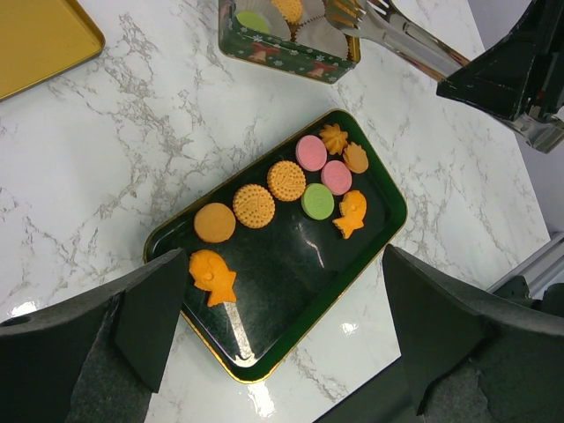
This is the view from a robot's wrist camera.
camera frame (x right, y down, z forward): where is the small fish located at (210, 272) relative to the fingertip point, in inches?
=> (-2.9, 1.5, 7.3)
